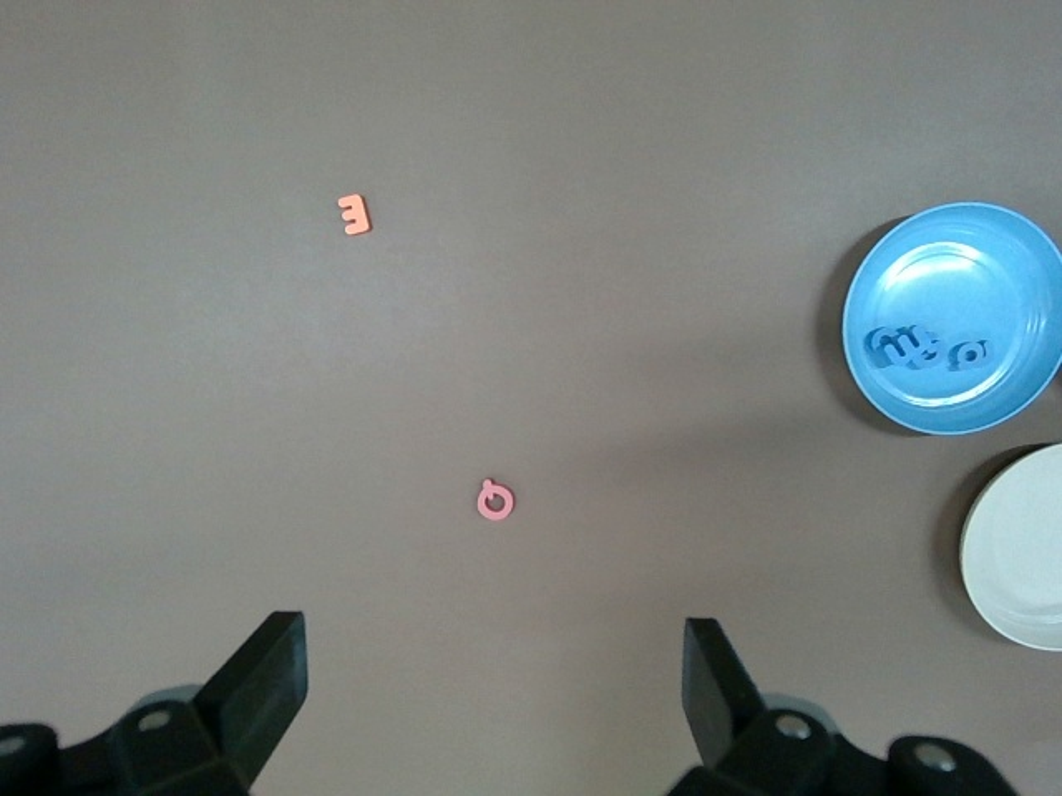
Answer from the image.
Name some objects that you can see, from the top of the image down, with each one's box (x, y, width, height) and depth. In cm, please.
blue plate: [843, 202, 219, 232], 56.5 cm
white plate: [961, 444, 101, 206], 59.6 cm

